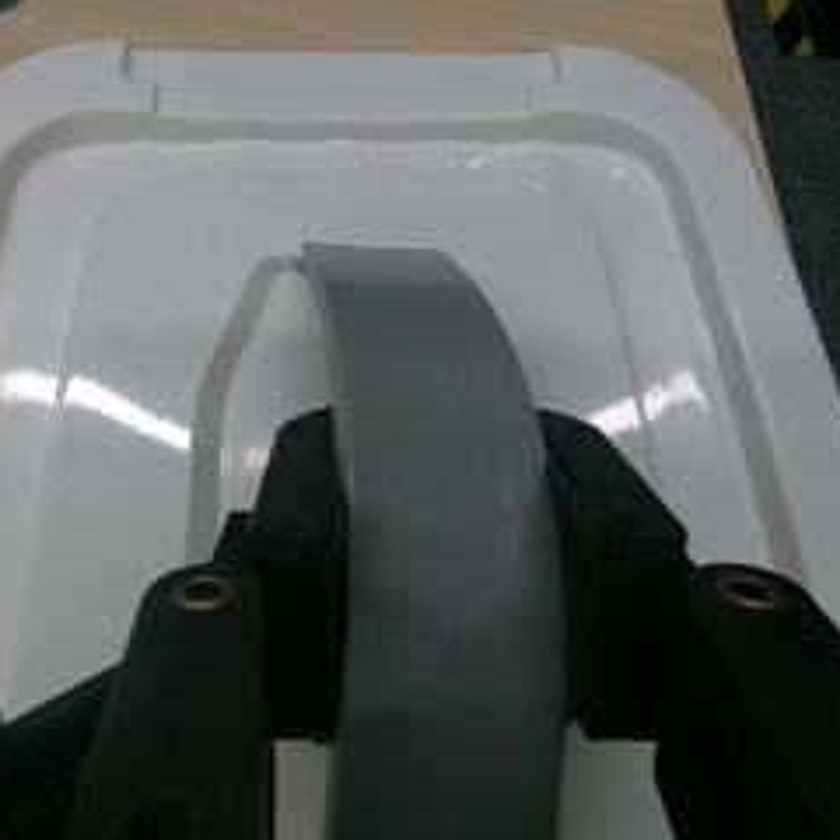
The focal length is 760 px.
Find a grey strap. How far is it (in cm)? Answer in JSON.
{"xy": [446, 761], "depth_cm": 7.7}
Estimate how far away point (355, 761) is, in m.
0.076
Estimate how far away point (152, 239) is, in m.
0.201
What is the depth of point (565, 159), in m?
0.217
